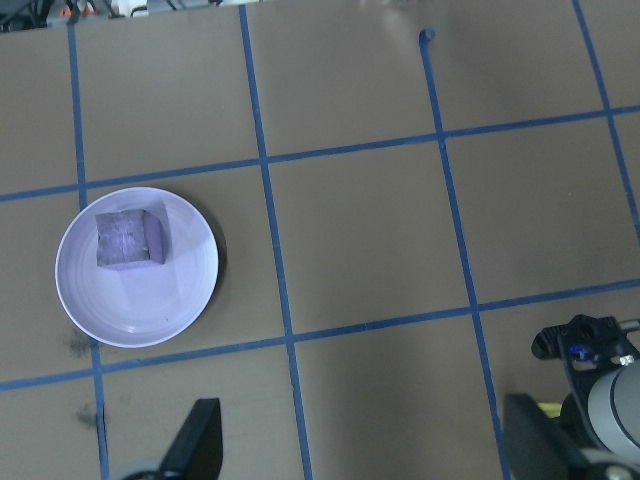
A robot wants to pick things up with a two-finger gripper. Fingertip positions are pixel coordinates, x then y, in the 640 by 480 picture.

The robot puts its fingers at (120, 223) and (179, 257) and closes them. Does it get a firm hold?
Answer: No

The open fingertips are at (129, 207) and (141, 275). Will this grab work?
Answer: Yes

